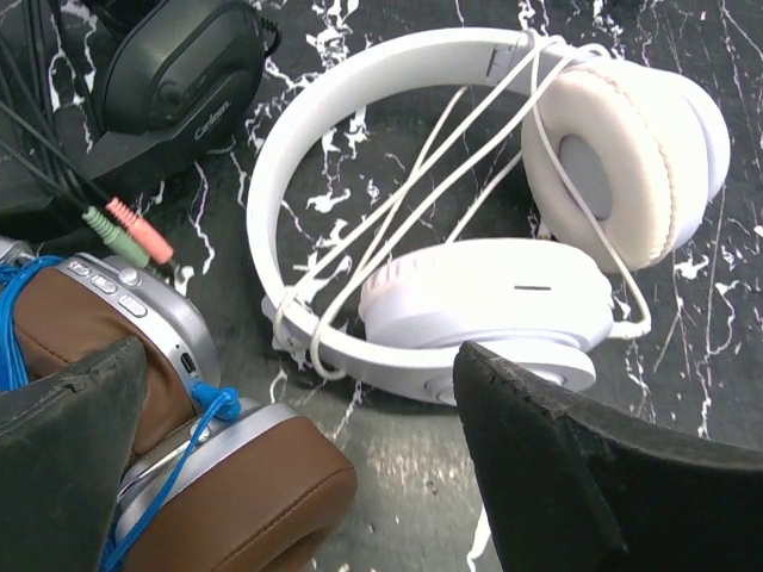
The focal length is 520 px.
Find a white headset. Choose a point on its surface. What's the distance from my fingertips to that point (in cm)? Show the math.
Where the fingertips would meet: at (298, 352), depth ≈ 14.9 cm
White headset: at (622, 154), depth ≈ 19.5 cm
Ahead = object depth - fingertip depth = 19.5 - 14.9 = 4.6 cm
Right of the fingertips ≈ 12.3 cm
Down from the fingertips ≈ -7.0 cm
Total distance = √(ahead² + right² + down²) = √(4.6² + 12.3² + (-7.0)²) = 14.9 cm
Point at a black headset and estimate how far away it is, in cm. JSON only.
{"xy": [169, 100], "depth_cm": 18.8}
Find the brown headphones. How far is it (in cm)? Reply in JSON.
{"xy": [250, 517], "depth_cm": 13.8}
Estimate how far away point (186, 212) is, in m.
0.247
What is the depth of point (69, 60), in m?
0.272
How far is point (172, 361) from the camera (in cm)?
16.5
